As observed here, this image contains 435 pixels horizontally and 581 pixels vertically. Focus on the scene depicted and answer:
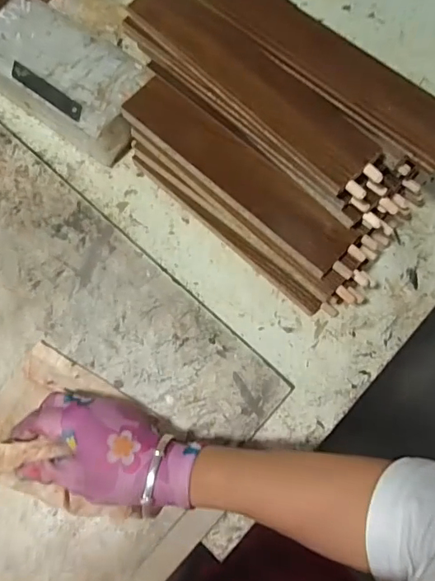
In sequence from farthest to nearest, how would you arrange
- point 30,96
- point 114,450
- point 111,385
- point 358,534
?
point 30,96 → point 111,385 → point 114,450 → point 358,534

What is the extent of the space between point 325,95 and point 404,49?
0.25 metres

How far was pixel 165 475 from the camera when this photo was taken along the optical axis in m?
0.35

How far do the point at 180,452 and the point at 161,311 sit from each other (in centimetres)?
14.7

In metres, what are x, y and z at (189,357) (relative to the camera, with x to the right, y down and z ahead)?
(-0.028, 0.064, 0.450)

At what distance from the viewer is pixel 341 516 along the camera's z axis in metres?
0.31

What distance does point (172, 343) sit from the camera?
45.3cm

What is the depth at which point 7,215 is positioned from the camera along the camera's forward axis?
1.611 ft

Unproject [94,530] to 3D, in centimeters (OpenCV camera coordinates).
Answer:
(-11.0, 21.2, 41.3)

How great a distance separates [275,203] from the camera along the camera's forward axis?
0.42m

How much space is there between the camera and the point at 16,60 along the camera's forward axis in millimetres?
486

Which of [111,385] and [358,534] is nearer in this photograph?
[358,534]

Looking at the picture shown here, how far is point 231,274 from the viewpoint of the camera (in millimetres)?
489

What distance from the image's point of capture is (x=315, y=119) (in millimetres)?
383

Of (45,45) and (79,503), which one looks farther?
(45,45)

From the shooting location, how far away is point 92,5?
23.40 inches

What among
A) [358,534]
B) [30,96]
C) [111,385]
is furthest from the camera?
[30,96]

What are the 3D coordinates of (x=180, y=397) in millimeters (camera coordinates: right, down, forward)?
(-35, 101, 440)

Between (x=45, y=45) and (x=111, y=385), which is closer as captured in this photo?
(x=111, y=385)

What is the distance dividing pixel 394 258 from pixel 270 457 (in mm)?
252

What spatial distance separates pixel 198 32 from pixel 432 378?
1167 millimetres

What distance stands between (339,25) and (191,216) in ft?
1.01

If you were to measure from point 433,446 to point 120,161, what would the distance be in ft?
3.68
